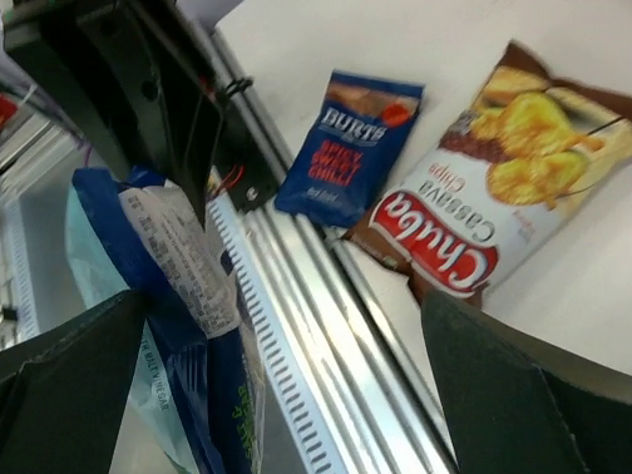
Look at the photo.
i need the depth for the point at (x=410, y=13) Answer: 25.4 inches
i need the depth for the point at (x=601, y=414) Answer: 2.6 inches
i need the depth for the point at (x=306, y=177) Answer: 23.3 inches
